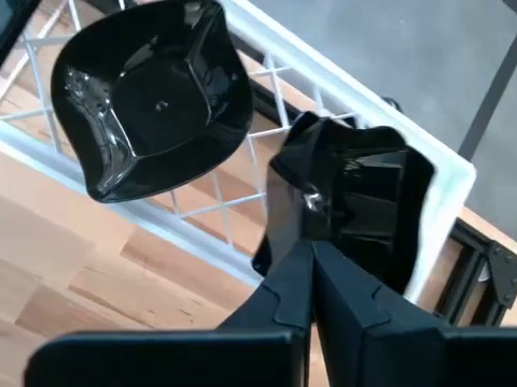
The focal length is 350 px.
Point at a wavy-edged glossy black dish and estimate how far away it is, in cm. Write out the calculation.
Pixel: (151, 102)
Opposite edges: (65, 130), (241, 64)
Span in pixels = sqrt((241 - 65)^2 + (130 - 64)^2) = 188 px
Physical span: about 9.0 cm
Distance = focal length * physical span / span in pixels = 350 * 9.0 / 188 = 16.8 cm
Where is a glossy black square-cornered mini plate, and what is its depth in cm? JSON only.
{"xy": [362, 210], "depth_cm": 17.5}
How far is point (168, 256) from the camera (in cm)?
33.1
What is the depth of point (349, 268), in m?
0.083
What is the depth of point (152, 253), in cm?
32.7
